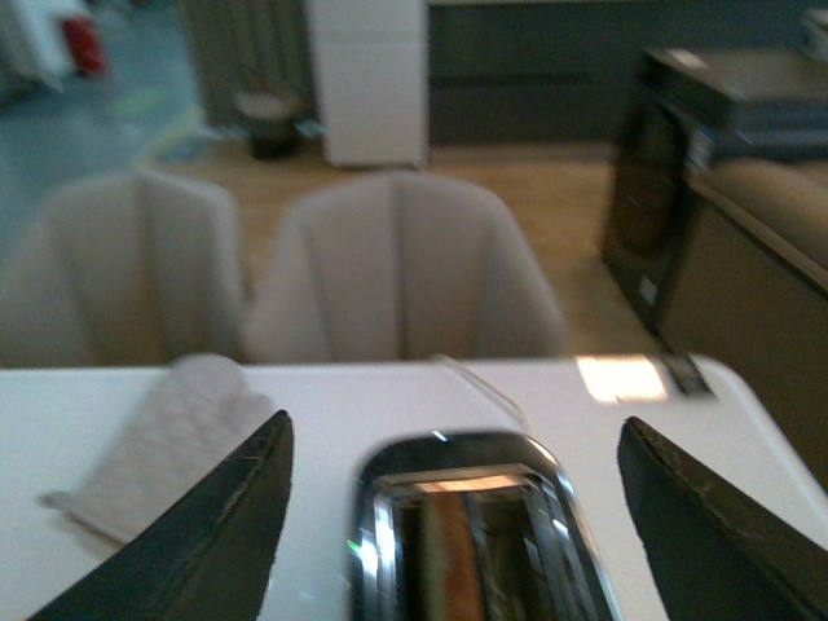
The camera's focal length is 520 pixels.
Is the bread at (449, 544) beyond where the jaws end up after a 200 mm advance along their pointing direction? No
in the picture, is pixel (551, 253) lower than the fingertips No
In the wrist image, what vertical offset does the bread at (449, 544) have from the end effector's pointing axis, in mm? down: 219
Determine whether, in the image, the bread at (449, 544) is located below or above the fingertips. Below
